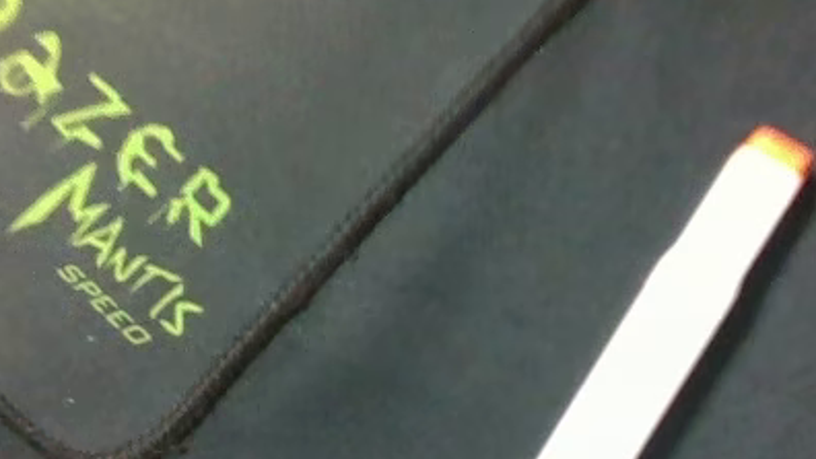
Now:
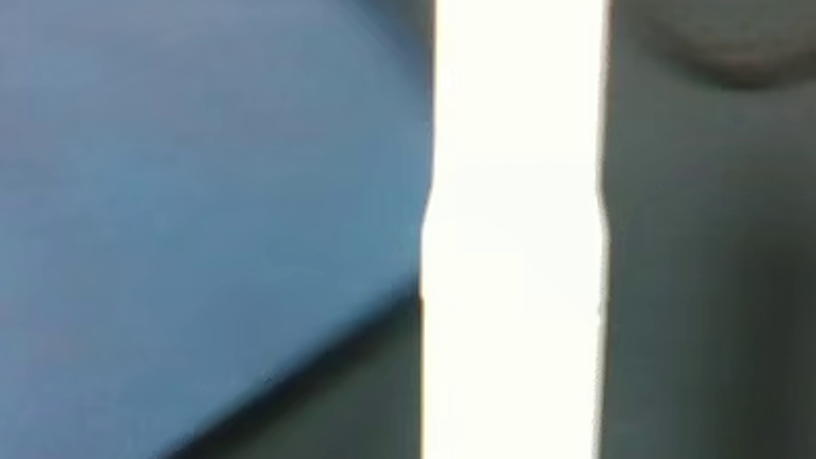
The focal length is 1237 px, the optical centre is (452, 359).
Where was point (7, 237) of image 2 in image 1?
out of view
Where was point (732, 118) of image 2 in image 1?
out of view
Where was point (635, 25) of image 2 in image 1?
out of view
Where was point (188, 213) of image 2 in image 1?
out of view
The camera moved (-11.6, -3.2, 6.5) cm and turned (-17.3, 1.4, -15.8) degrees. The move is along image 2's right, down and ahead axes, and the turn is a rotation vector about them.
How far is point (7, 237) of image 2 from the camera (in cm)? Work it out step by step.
Same point in image 1: out of view, so can't triangulate
Estimated depth ≈ 20.1 cm
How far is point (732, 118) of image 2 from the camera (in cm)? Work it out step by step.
Same point in image 1: out of view, so can't triangulate
Estimated depth ≈ 19.4 cm
